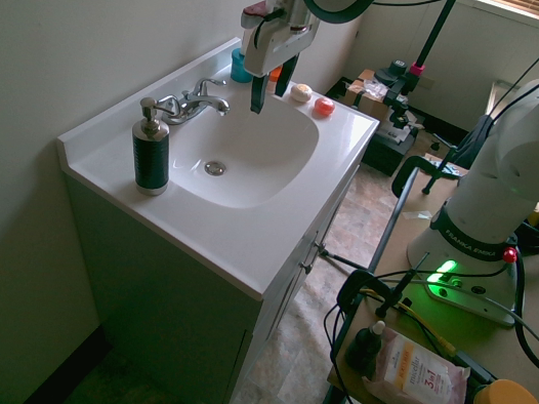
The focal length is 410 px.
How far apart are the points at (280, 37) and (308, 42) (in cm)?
13.4
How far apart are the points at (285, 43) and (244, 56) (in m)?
0.081
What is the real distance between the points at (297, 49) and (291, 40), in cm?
4.5
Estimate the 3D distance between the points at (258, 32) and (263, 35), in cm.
1.2
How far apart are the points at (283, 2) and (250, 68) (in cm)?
11.1
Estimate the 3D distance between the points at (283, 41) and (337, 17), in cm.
15.9
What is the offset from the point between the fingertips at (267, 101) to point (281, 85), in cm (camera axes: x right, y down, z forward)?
2.7, -3.3, 1.4
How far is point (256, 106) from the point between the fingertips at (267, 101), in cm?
5.0
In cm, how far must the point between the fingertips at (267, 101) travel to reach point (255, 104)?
5.1
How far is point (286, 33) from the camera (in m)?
0.662
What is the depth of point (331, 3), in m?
0.510
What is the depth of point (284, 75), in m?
0.790
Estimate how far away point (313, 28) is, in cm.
74.7
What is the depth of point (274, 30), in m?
0.628
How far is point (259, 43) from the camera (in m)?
0.627
